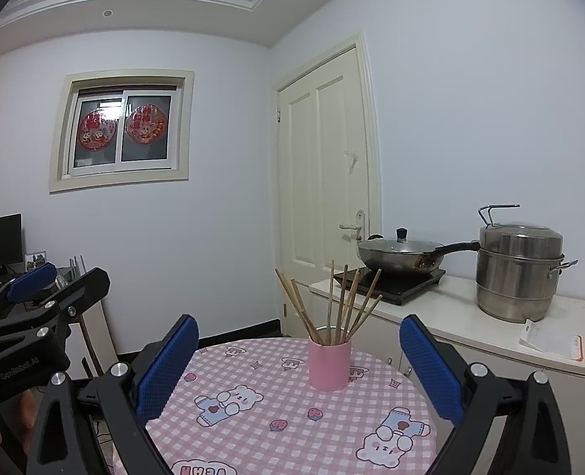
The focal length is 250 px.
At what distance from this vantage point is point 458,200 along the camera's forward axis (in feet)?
2.768

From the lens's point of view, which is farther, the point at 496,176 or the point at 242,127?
the point at 242,127

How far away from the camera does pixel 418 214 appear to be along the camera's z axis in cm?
100.9

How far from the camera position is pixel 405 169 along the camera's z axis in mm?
1035

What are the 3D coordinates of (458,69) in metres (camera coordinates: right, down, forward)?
(0.689, -0.715, 0.715)

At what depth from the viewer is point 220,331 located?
1.814m

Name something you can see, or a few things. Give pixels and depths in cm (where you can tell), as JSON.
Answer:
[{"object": "white counter", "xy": [463, 318], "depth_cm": 51.3}, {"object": "recessed ceiling light", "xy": [107, 13]}]

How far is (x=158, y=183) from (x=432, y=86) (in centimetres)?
167.2

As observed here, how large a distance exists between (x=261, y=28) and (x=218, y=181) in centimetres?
136.2

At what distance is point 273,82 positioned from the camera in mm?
1851

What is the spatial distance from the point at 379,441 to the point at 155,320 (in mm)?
1690

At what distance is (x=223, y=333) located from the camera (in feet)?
5.994

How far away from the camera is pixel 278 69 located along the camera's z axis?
1791mm

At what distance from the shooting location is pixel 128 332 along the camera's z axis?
141.3 cm

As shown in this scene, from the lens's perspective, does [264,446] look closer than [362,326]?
Yes

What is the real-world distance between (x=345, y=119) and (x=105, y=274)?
1415mm

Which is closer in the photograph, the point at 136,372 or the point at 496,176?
the point at 136,372

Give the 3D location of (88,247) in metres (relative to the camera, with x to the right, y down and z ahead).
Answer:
(-1.326, 0.052, 1.254)
